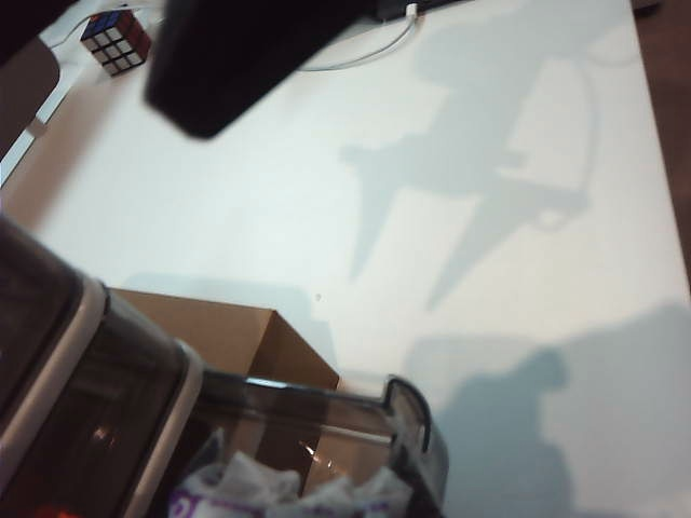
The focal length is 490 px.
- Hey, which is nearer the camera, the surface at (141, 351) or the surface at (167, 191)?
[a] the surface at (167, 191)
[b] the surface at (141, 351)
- [b]
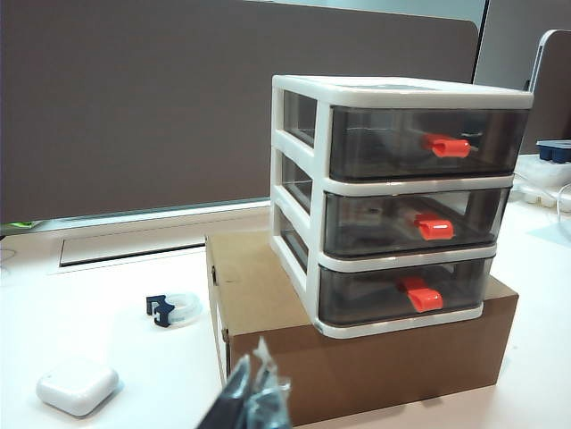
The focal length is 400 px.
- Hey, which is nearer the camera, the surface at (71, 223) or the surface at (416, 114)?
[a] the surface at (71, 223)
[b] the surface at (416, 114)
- [b]
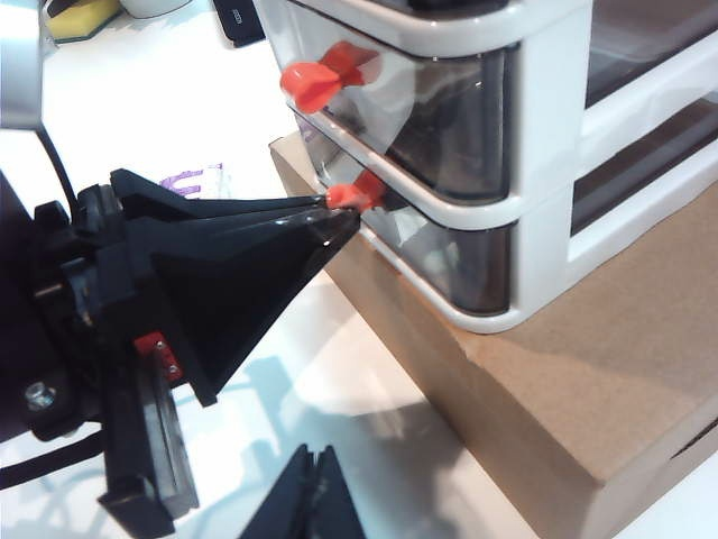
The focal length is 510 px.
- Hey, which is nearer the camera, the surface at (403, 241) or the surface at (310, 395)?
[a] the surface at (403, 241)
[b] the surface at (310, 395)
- [a]
